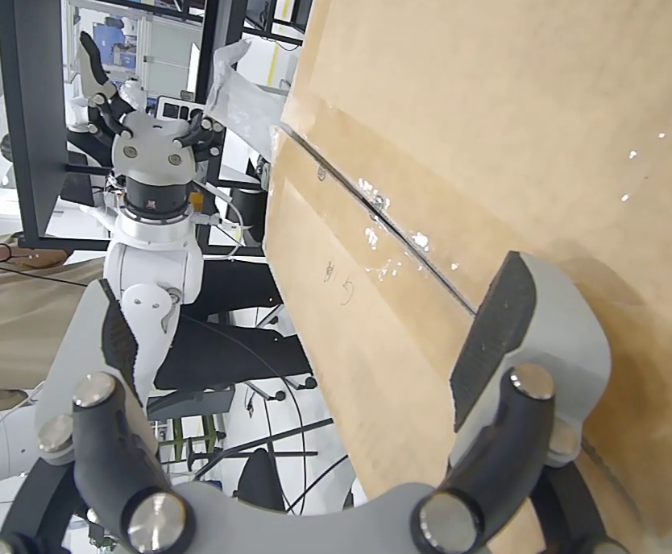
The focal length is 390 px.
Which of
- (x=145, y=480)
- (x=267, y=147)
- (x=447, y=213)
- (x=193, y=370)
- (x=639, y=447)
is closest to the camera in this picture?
(x=145, y=480)

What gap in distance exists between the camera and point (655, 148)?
8.4cm

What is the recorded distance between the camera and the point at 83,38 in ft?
0.908

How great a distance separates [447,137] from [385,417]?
0.119 metres

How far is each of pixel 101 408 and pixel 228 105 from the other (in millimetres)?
290

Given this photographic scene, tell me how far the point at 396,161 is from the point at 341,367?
0.112 meters

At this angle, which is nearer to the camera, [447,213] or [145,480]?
[145,480]

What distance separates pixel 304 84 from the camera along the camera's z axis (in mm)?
264

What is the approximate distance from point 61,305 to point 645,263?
100.7 cm

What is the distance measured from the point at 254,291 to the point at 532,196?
3.149 feet

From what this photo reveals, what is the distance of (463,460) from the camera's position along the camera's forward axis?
0.227 ft

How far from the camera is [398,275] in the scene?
0.553 feet

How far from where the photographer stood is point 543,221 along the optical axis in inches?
4.28

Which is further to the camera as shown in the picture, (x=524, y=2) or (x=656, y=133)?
(x=524, y=2)

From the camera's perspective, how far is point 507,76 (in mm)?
117

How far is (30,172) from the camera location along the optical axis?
0.626 meters

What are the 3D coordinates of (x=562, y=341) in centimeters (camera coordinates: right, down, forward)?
(4.3, 1.3, 7.6)

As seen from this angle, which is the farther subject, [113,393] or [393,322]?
[393,322]

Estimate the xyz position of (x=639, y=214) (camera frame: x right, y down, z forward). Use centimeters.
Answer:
(6.9, -1.4, 8.8)

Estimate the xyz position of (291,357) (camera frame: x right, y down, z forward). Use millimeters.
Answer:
(-118, 209, 998)

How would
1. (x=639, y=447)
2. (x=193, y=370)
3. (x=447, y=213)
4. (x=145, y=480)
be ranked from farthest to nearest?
(x=193, y=370) > (x=447, y=213) > (x=639, y=447) > (x=145, y=480)

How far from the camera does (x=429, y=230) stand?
150 millimetres

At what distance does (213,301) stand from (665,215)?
968 mm
